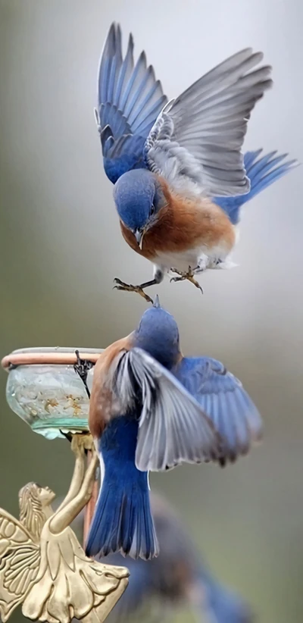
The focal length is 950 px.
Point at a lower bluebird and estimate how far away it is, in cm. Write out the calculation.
Position in the image: (157, 427)
Edges: (107, 554), (175, 322)
Size in the image = sqrt((175 - 107)**2 + (554 - 322)**2) = 242 px
Actual size ~ 14.8 cm
Distance from the camera = focal length * actual size / size in the image = 950 * 14.8 / 242 = 58.1 cm
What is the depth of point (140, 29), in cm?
80.6
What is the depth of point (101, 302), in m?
0.819
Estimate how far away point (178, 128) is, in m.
0.623
